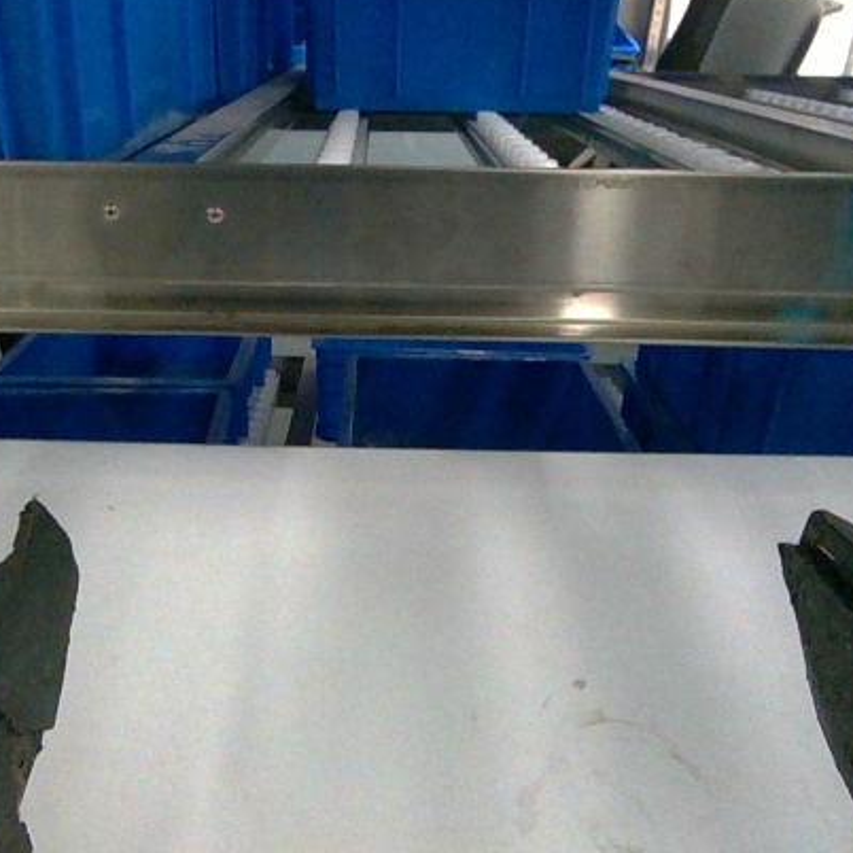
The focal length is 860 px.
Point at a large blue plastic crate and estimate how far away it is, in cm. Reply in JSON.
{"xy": [395, 5], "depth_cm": 88.9}
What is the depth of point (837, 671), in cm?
8.9
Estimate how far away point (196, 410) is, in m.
1.126
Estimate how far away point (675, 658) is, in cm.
40.9
